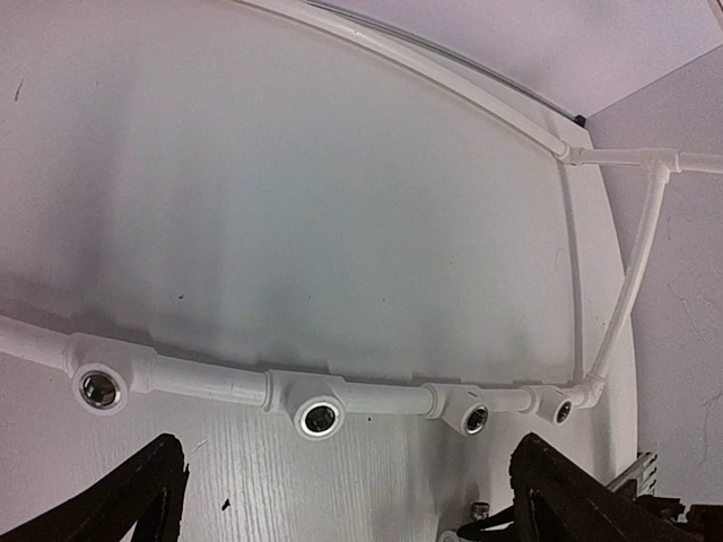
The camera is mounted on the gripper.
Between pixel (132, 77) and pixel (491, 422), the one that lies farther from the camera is pixel (491, 422).
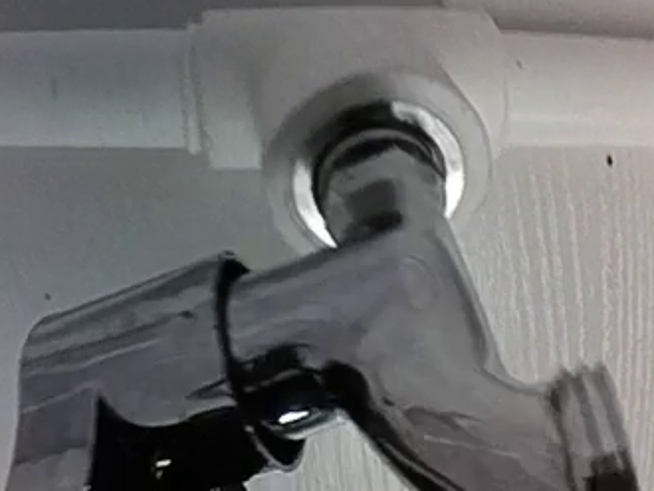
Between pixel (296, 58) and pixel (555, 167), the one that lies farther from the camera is pixel (555, 167).
